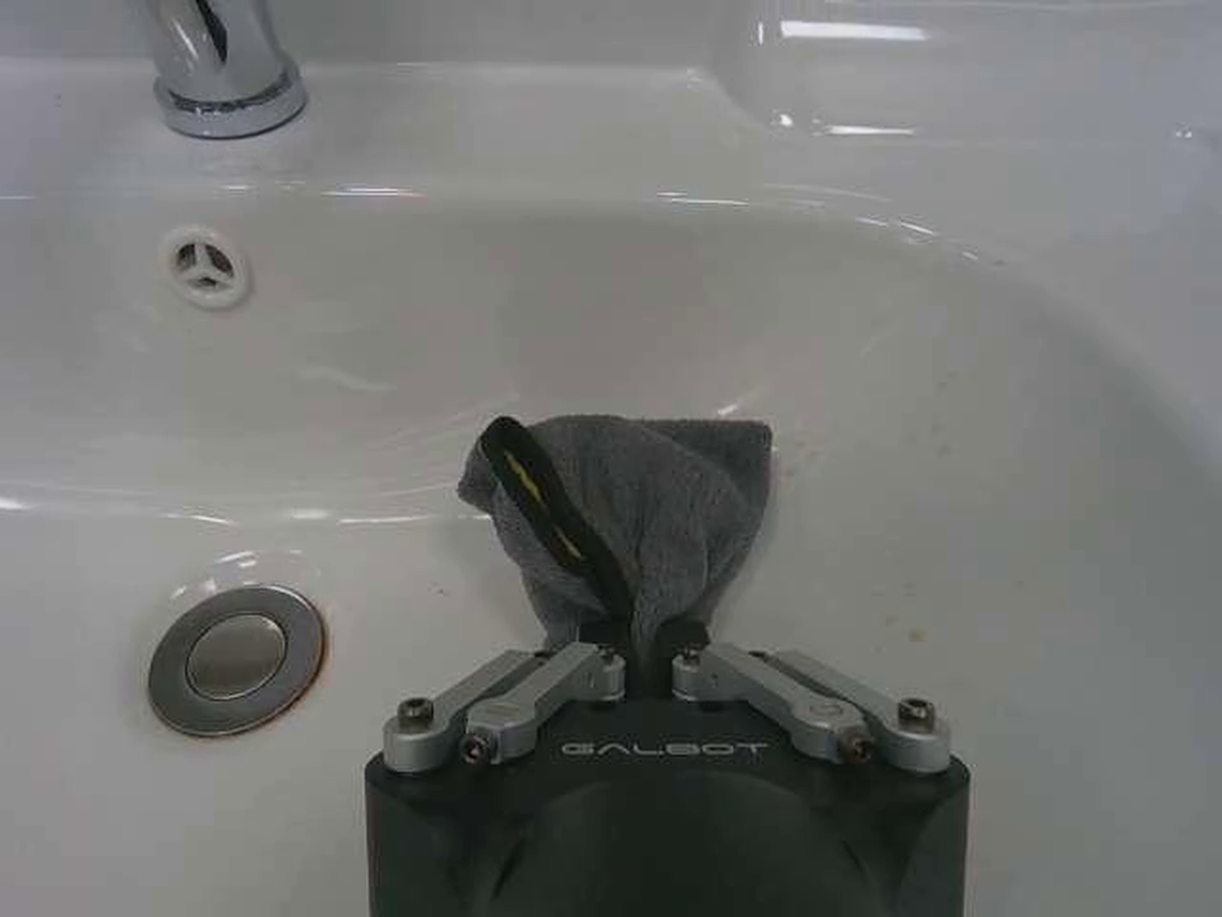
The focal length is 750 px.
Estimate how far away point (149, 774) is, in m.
0.239
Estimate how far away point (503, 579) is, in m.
0.274
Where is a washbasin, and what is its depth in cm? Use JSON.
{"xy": [468, 243], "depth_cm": 24.8}
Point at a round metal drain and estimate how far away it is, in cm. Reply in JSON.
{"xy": [239, 658], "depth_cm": 26.5}
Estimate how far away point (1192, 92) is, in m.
0.265
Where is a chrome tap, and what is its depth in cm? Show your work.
Location: (226, 85)
Edges: (159, 74), (281, 50)
Apparent span = √((281 − 159)² + (74 − 50)²) = 124 px
Real span ≈ 4.2 cm
Distance from the camera = focal length × real span / apparent span = 750 × 4.2 / 124 = 25.4 cm
